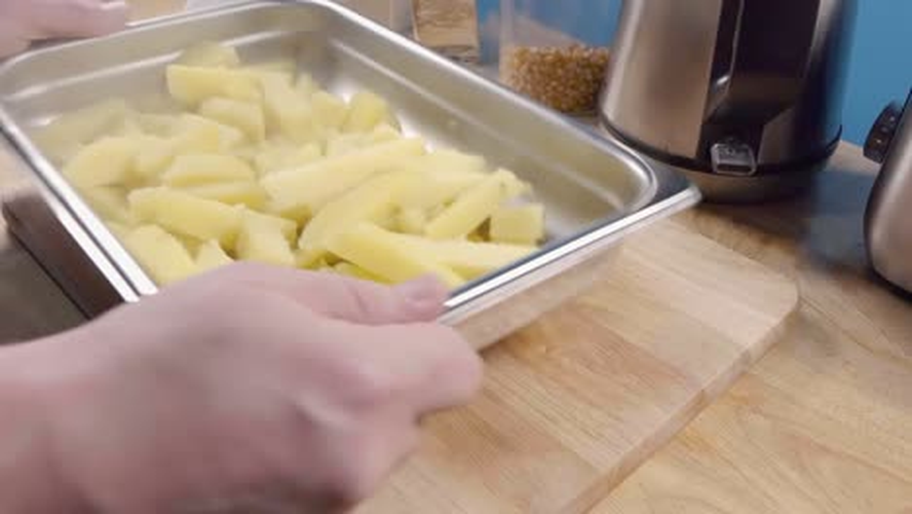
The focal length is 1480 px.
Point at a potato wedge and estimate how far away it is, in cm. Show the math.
Pixel: (336, 176)
Edge pixels: (271, 197), (423, 143)
Span in the image = sqrt((423 - 271)^2 + (197 - 143)^2) = 161 px
Real span: about 6.5 cm
Distance from the camera = focal length * real span / span in the image = 1480 * 6.5 / 161 = 59.8 cm
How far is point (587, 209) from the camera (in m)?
0.61
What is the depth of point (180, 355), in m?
0.41
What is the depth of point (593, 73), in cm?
73.6
